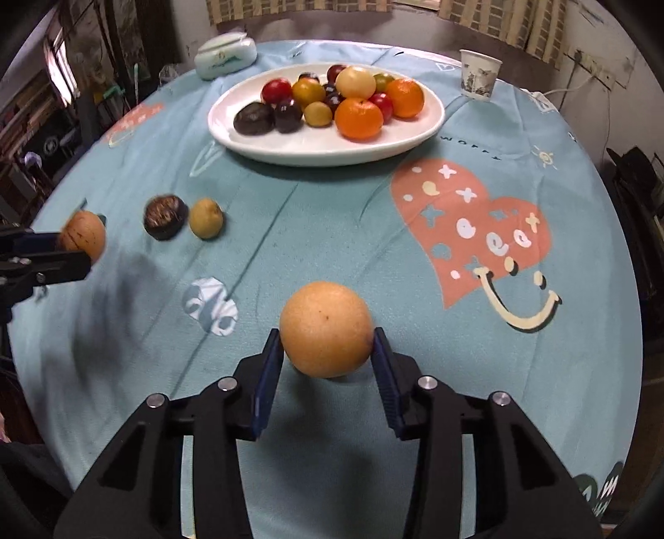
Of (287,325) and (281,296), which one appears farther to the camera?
(281,296)

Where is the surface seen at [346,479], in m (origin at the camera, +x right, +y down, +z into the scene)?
(0.010, 0.109, 0.101)

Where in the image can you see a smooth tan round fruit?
(327, 328)

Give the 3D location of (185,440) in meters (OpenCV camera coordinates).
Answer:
(-0.084, 0.100, 0.108)

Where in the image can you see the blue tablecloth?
(415, 353)

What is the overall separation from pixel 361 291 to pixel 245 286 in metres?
0.073

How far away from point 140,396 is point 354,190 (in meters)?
0.216

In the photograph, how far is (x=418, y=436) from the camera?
63 millimetres

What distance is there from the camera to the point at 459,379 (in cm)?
12.3

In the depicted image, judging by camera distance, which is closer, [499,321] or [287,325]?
[287,325]

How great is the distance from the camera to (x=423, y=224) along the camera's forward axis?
173 mm

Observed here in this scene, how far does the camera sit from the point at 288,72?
278 mm

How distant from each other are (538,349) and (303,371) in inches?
6.05

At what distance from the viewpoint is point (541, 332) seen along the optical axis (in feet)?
0.418

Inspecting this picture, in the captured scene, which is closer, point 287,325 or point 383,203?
point 287,325

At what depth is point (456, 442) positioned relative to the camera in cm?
4.8

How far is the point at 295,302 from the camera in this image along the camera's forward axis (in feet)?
0.365

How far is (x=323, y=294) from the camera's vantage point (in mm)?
110

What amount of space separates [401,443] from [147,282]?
203mm
